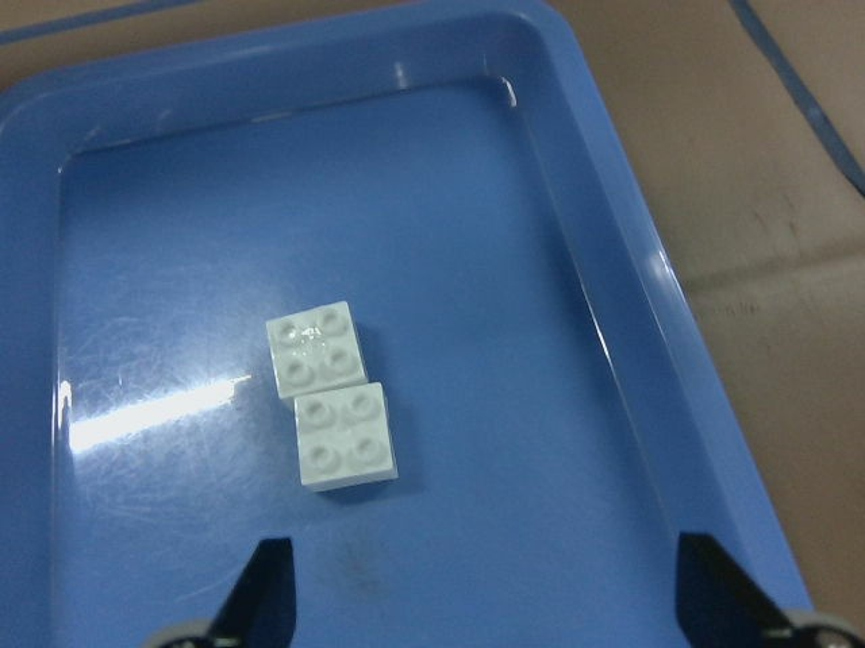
Operator: Can you tell me the distance from the gripper's fingers to the block at <343, 431>?
Robot: 7.8 centimeters
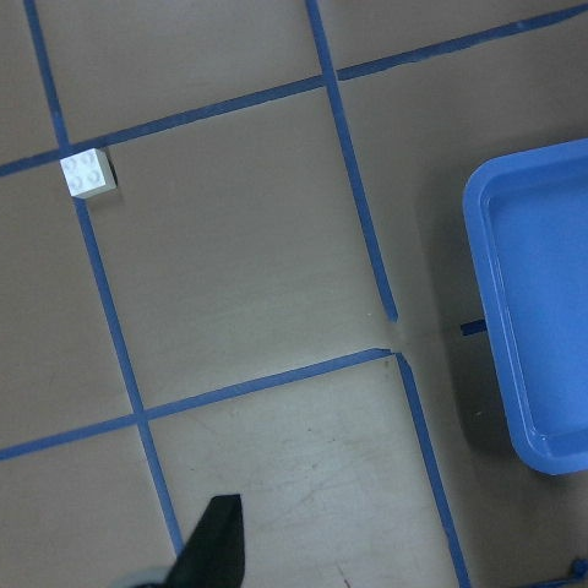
Operator: Can you tell me the distance from the gripper's fingers to the block at <87, 172>?
Robot: 44.3 centimeters
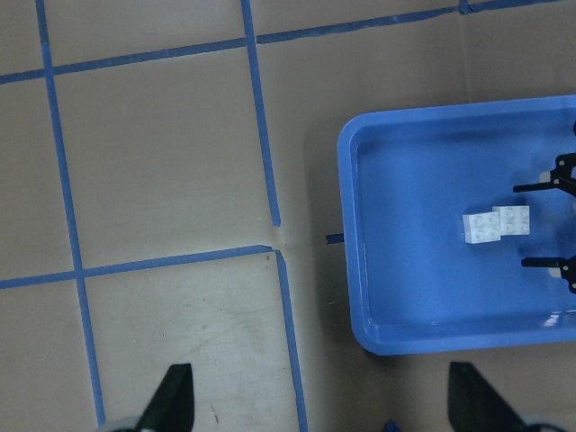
Operator: Can you tell me the distance from the gripper's fingers to the block at <481, 225>?
Robot: 36.5 centimeters
